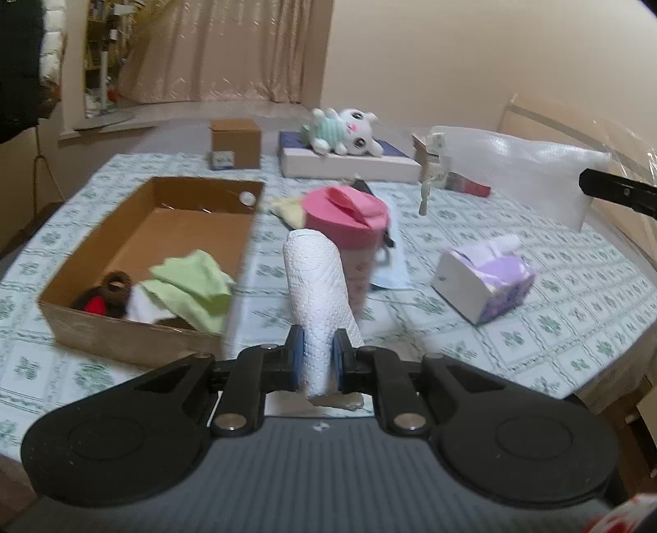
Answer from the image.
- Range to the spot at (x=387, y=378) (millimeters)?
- Its depth is about 82 millimeters.
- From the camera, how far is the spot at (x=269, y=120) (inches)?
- Somewhere near 49.9 inches.
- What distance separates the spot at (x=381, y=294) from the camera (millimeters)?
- Its depth is about 408 millimeters.
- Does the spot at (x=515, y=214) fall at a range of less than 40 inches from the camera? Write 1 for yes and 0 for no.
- 1
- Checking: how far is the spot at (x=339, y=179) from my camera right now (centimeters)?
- I'd say 73.7 centimeters.
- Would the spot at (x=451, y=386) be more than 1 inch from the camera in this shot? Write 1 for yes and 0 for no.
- 1
